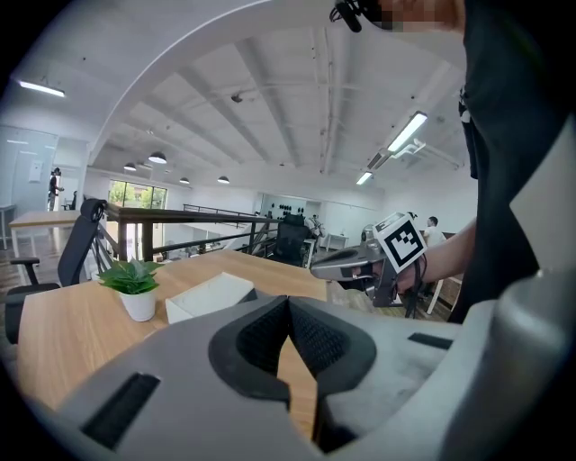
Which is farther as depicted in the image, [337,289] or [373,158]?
[373,158]

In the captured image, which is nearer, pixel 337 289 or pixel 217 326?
pixel 217 326

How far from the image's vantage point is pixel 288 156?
16.359ft

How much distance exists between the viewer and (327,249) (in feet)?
18.468

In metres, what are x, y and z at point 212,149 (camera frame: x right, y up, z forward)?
(-2.947, 3.248, 4.499)

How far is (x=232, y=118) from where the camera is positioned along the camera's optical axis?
9.926 ft

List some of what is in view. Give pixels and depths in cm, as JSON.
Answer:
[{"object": "box", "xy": [209, 294], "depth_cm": 34.6}]

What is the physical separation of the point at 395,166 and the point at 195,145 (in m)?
7.175

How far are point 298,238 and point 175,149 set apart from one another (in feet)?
20.575

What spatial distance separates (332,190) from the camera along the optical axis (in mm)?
5518

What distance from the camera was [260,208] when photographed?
18.473ft

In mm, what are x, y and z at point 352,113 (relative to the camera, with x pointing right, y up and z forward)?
(1388, 2532, 2232)

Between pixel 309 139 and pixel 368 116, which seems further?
pixel 309 139

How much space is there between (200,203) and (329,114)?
6.212 meters

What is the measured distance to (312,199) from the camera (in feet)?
18.187

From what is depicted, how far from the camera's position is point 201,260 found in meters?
0.726

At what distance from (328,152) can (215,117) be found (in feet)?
11.630

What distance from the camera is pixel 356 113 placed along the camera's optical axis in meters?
2.187
